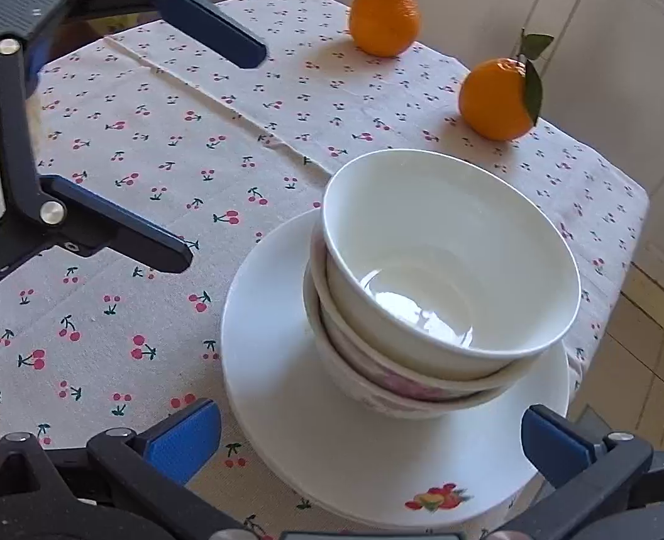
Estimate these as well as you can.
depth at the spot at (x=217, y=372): 24.7cm
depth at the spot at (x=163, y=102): 38.7cm
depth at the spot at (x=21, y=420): 20.4cm
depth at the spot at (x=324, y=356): 18.9cm
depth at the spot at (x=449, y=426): 22.8cm
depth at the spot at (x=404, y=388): 16.8cm
